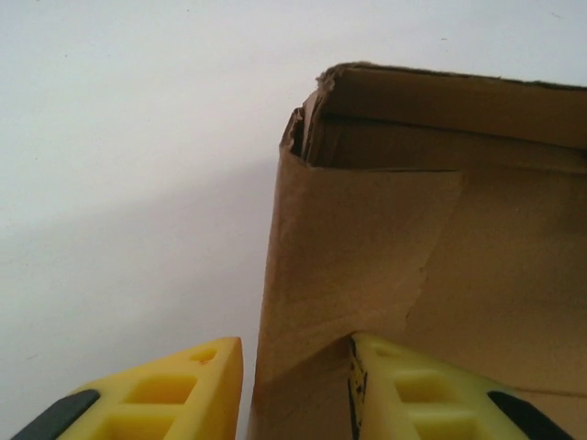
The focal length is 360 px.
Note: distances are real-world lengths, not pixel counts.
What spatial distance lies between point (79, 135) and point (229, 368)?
19.9cm

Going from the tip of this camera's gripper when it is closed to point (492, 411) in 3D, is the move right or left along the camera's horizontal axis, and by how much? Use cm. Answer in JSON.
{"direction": "right", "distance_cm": 3.1}

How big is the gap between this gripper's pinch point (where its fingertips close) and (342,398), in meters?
0.021

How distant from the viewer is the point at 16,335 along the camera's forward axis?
0.145 meters

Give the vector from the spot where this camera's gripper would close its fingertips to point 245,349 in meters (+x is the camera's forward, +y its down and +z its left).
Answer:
(0.055, 0.019, 0.021)

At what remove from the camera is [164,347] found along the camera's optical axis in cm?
14.6

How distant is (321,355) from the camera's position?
0.094 meters

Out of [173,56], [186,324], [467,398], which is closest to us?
[467,398]

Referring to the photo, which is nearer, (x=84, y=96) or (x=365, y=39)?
(x=84, y=96)

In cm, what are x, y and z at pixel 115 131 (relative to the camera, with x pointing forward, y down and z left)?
(22.1, -5.5, 10.8)

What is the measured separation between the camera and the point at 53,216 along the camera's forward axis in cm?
18.0

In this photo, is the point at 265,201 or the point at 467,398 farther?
the point at 265,201

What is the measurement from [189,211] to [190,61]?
0.476 ft

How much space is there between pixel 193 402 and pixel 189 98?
223 mm

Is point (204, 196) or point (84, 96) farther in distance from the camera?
point (84, 96)

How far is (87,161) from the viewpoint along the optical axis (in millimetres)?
204

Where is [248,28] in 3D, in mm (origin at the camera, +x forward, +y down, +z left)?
(309, -165, 37)

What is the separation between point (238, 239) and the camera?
7.07 inches

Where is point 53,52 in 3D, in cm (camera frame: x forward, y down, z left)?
(26.8, -12.6, 17.9)

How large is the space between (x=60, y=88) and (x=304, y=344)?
252 mm

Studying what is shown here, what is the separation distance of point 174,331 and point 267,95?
17.2 cm

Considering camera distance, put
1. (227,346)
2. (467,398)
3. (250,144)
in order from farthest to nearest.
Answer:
(250,144)
(227,346)
(467,398)

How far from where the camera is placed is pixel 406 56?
0.984 feet

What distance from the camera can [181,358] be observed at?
0.253ft

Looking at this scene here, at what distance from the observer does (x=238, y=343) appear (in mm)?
88

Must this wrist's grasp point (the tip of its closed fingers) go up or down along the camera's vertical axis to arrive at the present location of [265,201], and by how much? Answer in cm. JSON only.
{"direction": "up", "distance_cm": 4.5}

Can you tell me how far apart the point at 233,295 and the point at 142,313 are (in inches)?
1.54
